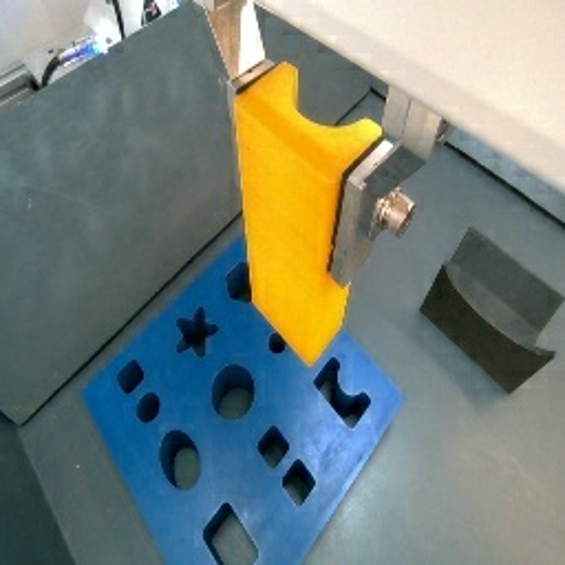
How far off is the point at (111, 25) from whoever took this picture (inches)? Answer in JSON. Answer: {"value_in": 25.8}
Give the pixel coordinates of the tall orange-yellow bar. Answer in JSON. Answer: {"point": [288, 199]}
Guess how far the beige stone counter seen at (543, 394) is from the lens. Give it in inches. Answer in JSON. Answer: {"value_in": null}
